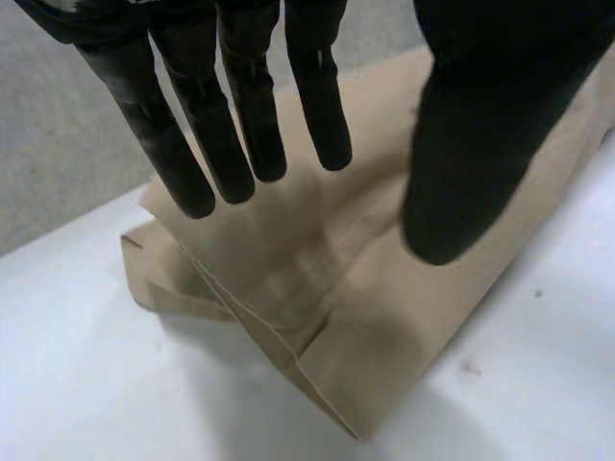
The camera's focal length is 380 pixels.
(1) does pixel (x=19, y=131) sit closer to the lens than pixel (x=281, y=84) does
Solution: Yes.
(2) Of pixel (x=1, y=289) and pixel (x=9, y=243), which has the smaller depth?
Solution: Pixel (x=1, y=289).
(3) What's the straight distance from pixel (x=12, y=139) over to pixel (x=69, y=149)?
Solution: Roughly 0.077 m.
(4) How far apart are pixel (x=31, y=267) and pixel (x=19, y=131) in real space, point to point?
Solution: Roughly 0.222 m.
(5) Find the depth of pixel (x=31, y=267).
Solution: Roughly 0.553 m.
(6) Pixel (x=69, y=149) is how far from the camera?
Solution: Roughly 0.634 m.
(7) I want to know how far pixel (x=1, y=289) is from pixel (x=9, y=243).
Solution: Roughly 0.142 m.
